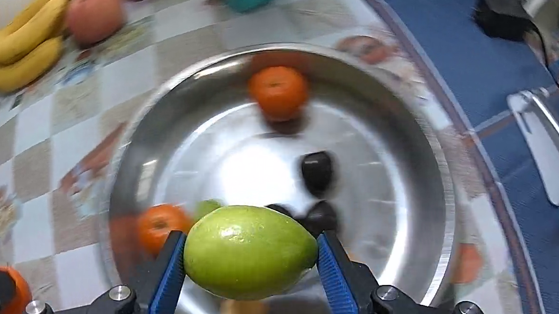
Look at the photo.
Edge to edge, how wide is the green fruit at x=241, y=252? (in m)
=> 0.051
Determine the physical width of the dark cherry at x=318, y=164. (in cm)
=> 2.1
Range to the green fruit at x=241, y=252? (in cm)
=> 9.9
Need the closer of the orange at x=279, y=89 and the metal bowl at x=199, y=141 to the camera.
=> orange
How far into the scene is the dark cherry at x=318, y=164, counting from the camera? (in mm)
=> 181
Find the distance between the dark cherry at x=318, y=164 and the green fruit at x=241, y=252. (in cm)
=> 9.9
